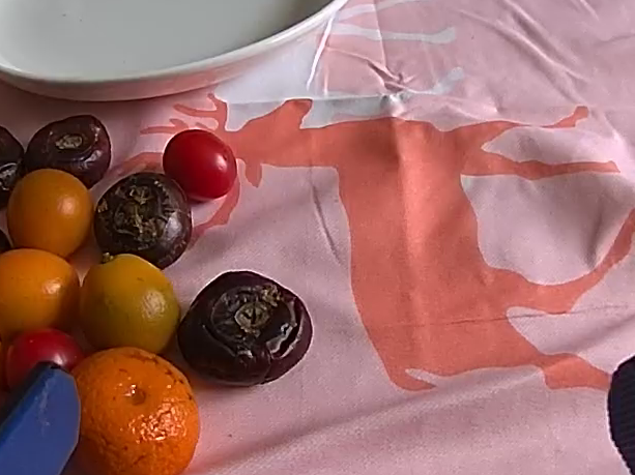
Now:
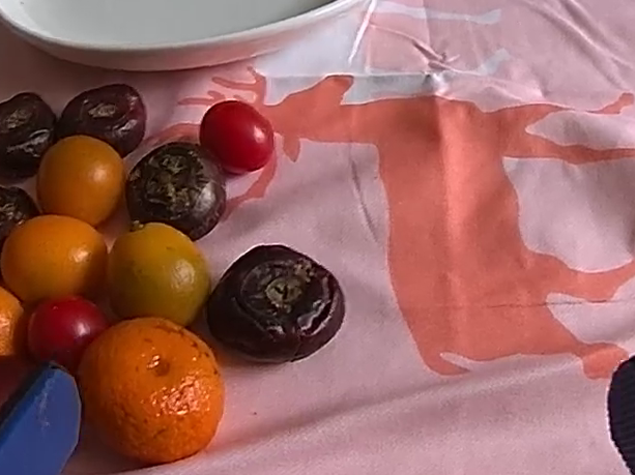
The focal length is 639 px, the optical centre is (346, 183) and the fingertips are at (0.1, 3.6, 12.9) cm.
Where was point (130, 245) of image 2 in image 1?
[100, 277]
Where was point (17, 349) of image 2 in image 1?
out of view
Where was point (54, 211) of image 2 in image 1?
[25, 244]
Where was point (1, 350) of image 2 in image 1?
out of view
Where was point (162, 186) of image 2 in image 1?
[129, 217]
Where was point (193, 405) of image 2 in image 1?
[170, 431]
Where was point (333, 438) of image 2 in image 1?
[306, 456]
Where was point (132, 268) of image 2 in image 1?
[103, 299]
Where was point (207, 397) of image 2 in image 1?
[183, 422]
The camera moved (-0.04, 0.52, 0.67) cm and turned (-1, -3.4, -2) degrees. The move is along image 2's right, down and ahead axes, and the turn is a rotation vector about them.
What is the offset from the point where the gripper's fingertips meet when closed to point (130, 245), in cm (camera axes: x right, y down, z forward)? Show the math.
Same point in image 1: (100, 277)
Lens distortion: too large to triangulate
Depth: about 20.2 cm
Right of the camera: about -7.2 cm
Down from the camera: about 2.1 cm
From the fingertips = (right, down, depth) - fingertips = (-7.2, 2.1, 20.2) - (0.1, 3.6, 12.9) = (-7.3, -1.5, 7.3) cm
Between the fingers? no
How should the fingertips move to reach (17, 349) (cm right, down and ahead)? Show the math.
Same point in image 1: out of view, so can't triangulate
Depth: about 18.7 cm
Right of the camera: about -11.0 cm
Down from the camera: about 5.5 cm
From the fingertips = (right, down, depth) - fingertips = (-11.0, 5.5, 18.7) - (0.1, 3.6, 12.9) = (-11.1, 1.9, 5.8) cm
Between the fingers? no
